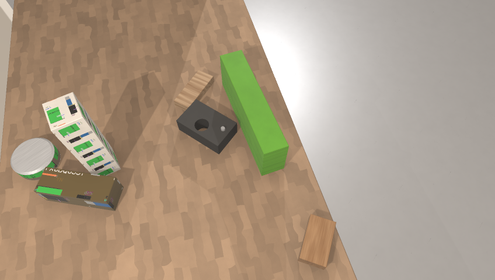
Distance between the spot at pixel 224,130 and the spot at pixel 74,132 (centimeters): 28.3 centimeters
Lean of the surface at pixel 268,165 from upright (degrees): 0 deg
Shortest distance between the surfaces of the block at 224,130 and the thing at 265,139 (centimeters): 1.1 centimeters
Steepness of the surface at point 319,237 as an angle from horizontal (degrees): 0 deg
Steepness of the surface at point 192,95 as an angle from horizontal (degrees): 0 deg
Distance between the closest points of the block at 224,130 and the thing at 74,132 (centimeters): 14.4 centimeters
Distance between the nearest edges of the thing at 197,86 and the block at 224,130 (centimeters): 0.7 centimeters
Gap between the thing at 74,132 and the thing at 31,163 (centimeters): 5.7 centimeters
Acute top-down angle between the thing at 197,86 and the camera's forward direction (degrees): 28 deg
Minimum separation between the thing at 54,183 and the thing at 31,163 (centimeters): 1.4 centimeters
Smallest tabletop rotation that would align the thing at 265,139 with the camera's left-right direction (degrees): 70 deg
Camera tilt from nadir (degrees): 30 deg
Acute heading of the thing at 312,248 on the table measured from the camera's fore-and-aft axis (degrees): 18 deg
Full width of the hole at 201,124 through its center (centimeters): 3.1 centimeters
